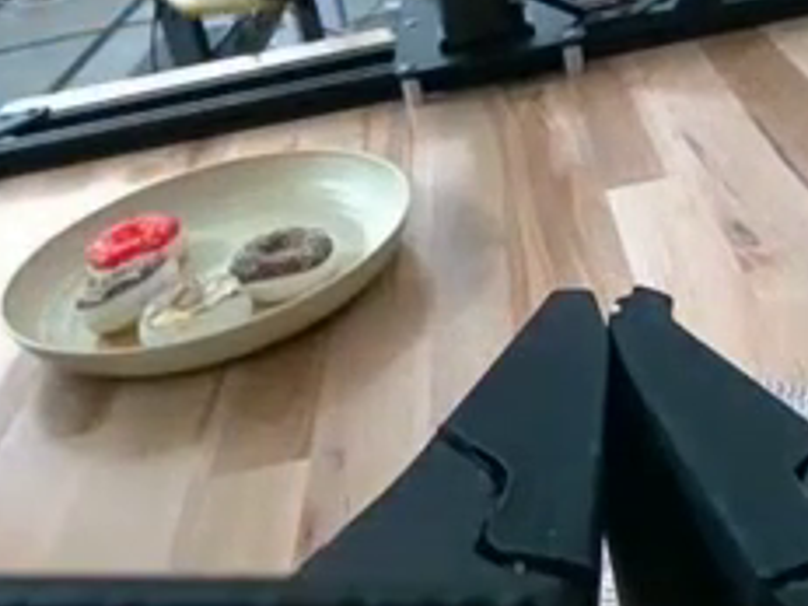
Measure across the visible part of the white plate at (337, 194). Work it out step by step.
Physical span ≈ 19.5 cm
Opposite edges: (12, 332), (407, 200)
Apparent span = √((407 − 12)² + (332 − 200)²) = 416 px
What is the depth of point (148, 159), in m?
0.789
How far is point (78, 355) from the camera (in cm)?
47.8
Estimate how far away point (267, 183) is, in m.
0.650
